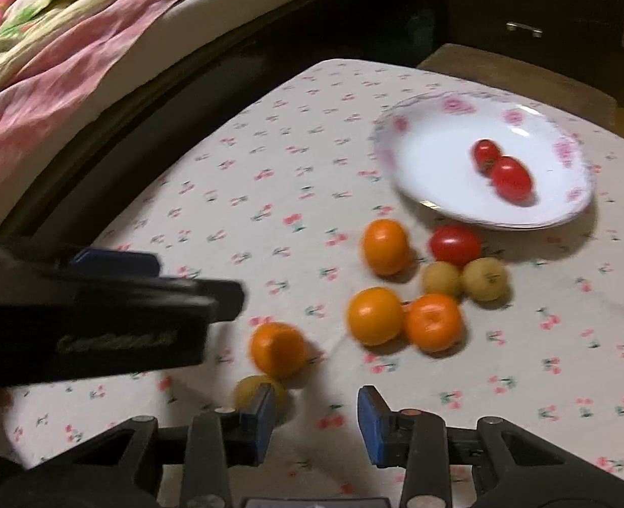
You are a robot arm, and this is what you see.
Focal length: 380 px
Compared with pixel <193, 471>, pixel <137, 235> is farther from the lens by 259 millimeters.
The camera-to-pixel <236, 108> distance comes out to 455 millimeters.
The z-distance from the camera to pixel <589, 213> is 252 millimeters.
